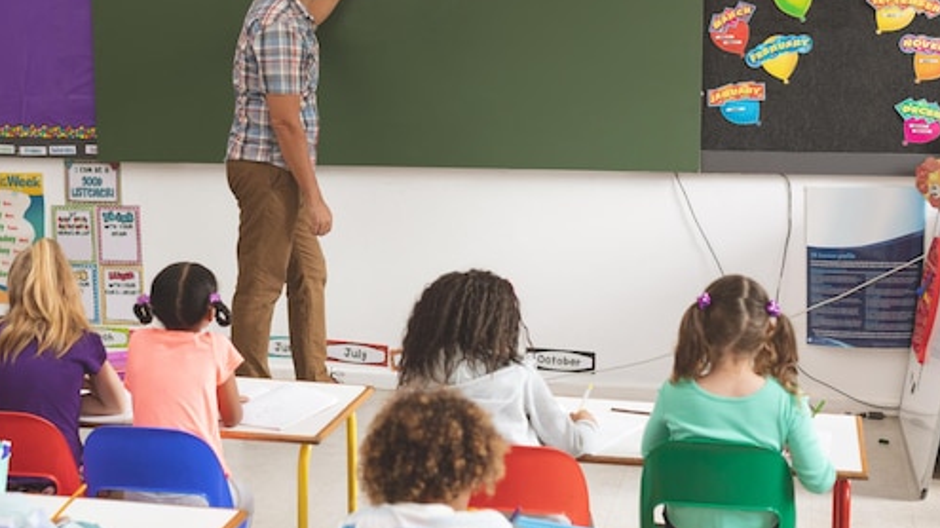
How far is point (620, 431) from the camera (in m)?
3.383
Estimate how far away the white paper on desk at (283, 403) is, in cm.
365.6
